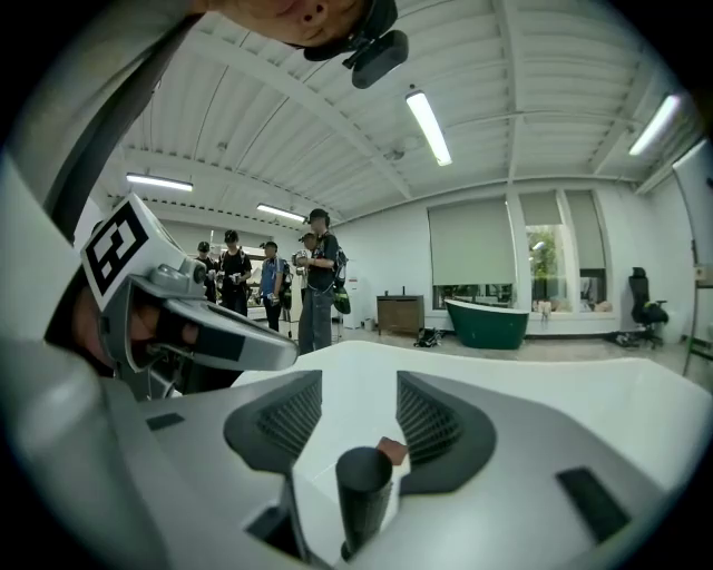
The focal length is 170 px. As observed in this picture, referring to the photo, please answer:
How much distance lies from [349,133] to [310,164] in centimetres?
95.9

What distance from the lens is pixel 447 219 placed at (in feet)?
9.586

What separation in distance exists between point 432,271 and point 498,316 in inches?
60.61

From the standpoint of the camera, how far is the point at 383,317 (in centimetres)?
303.6

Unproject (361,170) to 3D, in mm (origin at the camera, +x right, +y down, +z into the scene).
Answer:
(40, -1950, 2484)

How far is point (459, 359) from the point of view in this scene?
0.590m

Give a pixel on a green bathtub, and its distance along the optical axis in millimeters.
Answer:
(488, 326), 1897 millimeters

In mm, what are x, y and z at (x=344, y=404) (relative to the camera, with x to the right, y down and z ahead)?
(-71, 583, 738)

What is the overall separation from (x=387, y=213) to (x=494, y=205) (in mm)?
2179

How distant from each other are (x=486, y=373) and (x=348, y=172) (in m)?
3.099

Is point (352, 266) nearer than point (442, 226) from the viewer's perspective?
No

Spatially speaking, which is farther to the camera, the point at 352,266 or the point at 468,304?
the point at 352,266

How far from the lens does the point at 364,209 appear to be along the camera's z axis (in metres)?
3.698

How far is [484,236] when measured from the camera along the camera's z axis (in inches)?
100.39

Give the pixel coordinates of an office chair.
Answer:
(640, 295)

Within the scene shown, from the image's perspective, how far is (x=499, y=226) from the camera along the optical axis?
7.783 feet

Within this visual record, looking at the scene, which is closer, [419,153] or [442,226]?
[419,153]

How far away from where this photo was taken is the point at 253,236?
14.013 ft

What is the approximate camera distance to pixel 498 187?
7.312 feet
